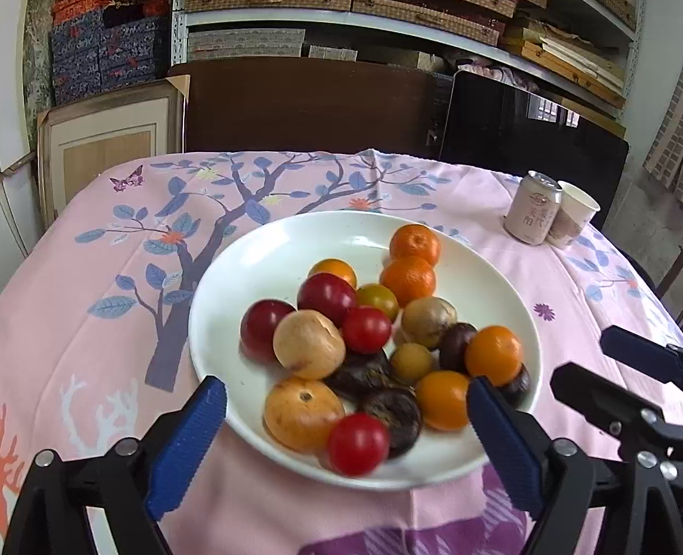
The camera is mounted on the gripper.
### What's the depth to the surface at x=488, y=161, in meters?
about 1.026 meters

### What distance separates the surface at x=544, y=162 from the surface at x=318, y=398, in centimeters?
about 128.8 centimeters

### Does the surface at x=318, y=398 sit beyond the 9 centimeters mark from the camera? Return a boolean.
true

